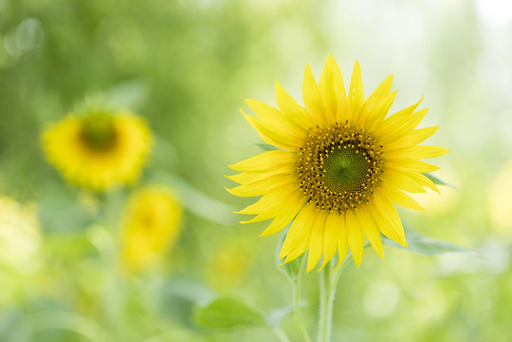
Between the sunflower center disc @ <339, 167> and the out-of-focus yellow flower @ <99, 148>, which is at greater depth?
the out-of-focus yellow flower
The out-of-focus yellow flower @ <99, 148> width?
0.138 m
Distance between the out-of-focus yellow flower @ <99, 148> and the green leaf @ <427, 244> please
0.572 m
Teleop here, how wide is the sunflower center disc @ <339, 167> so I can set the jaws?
0.060 m
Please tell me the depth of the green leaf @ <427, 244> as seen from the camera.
0.500 m
